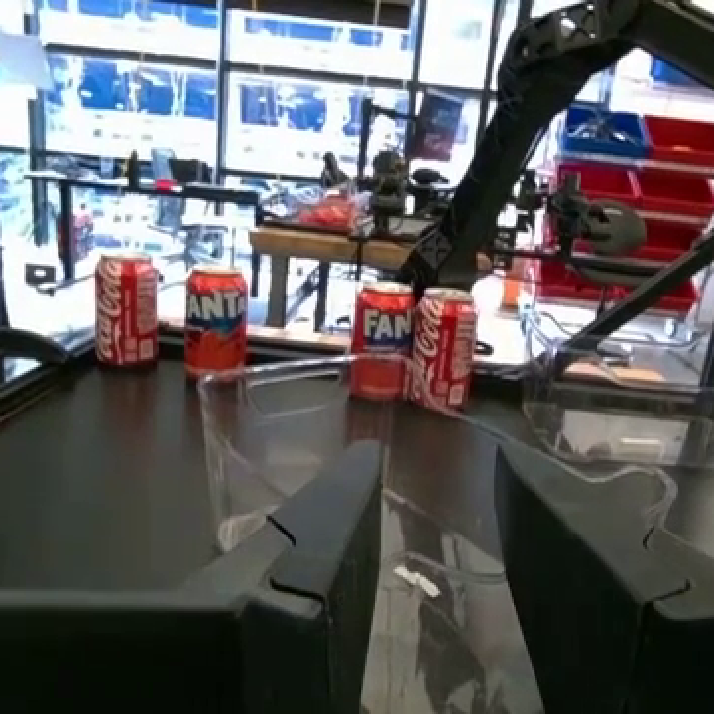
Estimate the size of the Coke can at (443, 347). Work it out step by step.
Physical size: about 12.4 cm
Endpoints: (438, 404), (449, 288)
Apparent size = sqrt((449 - 438)^2 + (404 - 288)^2) = 117 px
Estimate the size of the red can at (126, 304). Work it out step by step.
Physical size: about 12.7 cm
Endpoints: (126, 254), (126, 365)
Apparent size = 365 - 254 = 111 px
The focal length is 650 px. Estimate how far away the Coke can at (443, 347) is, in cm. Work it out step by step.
Depth = focal length * physical size / apparent size = 650 * 12.4 / 117 = 68.9 cm
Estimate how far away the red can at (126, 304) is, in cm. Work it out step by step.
Depth = focal length * physical size / apparent size = 650 * 12.7 / 111 = 74.4 cm
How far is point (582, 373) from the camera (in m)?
0.69
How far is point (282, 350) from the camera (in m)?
0.82
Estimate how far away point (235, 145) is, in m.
4.35
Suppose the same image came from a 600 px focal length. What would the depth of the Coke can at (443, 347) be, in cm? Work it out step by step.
Depth = focal length * physical size / apparent size = 600 * 12.4 / 117 = 63.6 cm
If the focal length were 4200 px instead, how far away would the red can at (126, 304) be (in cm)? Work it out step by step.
Depth = focal length * physical size / apparent size = 4200 * 12.7 / 111 = 480.5 cm
